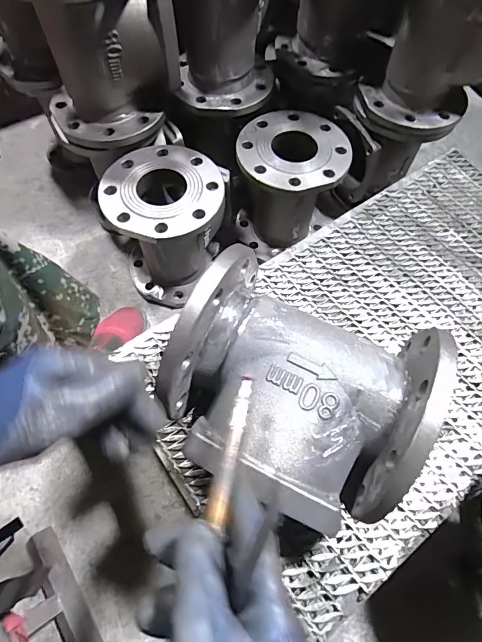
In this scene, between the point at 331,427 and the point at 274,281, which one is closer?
the point at 331,427

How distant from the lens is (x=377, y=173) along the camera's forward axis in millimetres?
774

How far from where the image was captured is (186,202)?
0.591 meters

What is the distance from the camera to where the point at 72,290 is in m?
0.497

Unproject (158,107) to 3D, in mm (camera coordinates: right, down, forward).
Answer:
(-140, -361, 648)

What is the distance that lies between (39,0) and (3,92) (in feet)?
1.839

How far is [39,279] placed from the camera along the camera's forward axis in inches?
17.83

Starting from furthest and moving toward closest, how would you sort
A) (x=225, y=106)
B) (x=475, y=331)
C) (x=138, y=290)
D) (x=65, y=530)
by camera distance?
1. (x=138, y=290)
2. (x=225, y=106)
3. (x=65, y=530)
4. (x=475, y=331)

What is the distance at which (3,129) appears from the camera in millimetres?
970

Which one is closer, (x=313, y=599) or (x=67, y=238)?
(x=313, y=599)

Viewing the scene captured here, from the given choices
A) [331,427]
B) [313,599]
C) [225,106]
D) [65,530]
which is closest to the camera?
[331,427]

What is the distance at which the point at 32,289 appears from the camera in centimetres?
45.7

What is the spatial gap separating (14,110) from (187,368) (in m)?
0.983

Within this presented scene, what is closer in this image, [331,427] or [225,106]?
[331,427]

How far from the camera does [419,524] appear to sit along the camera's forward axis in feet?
1.381

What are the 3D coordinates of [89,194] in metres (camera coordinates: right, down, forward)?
(-0.342, -0.287, 0.868)

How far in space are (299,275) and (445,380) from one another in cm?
24.0

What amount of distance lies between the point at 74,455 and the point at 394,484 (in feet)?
1.747

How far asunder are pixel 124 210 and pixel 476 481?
0.593 meters

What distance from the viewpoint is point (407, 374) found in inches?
13.55

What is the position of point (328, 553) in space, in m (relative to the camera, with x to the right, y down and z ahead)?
(0.093, 0.248, 0.408)

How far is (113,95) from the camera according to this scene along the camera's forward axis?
1.967 feet

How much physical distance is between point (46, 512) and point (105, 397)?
0.480m
